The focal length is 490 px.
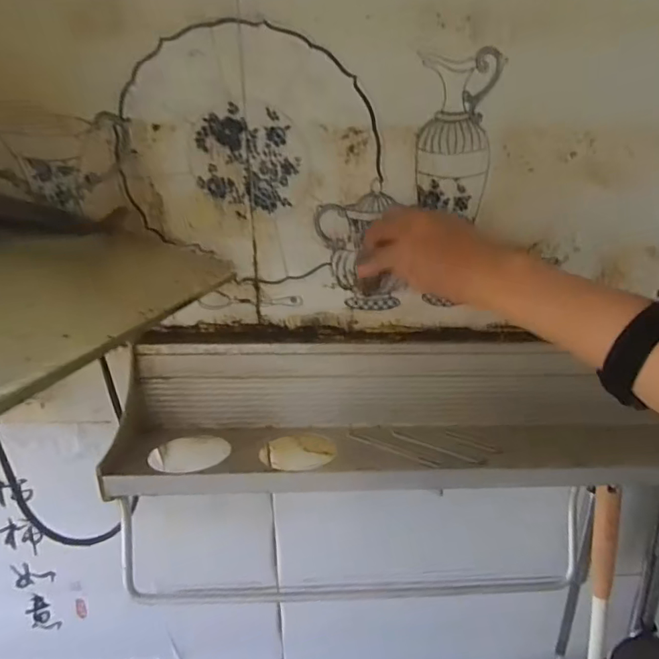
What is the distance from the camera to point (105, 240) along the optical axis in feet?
1.488

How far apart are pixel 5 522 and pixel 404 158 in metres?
0.576

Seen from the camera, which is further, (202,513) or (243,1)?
(202,513)

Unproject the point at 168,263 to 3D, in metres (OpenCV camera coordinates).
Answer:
(-0.146, -0.058, 0.476)

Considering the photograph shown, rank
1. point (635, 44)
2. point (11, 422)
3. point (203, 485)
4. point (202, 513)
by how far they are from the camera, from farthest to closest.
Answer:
point (202, 513)
point (11, 422)
point (635, 44)
point (203, 485)

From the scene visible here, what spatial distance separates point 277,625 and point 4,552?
0.324 m

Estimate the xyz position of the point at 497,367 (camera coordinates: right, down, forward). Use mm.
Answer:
(166, 38, 468)

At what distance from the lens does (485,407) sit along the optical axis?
1.579 feet

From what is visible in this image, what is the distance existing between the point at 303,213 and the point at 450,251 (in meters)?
0.153

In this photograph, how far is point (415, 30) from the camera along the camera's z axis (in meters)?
0.434

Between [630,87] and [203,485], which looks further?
[630,87]

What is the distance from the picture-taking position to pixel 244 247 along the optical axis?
1.570ft

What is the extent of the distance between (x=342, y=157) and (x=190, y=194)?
141 millimetres

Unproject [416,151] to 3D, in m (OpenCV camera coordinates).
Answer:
(0.080, -0.158, 0.455)

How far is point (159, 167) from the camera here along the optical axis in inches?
18.35

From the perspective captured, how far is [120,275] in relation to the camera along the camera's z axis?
1.521 ft

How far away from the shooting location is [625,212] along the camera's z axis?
1.516 ft

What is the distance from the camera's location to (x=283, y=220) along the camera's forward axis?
0.471m

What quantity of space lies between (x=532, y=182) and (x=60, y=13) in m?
0.420

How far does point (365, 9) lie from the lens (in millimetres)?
432

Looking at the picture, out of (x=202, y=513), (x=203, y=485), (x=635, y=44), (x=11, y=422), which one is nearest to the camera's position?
(x=203, y=485)

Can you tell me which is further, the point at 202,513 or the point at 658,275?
the point at 202,513

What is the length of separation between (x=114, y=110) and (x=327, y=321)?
0.254 m
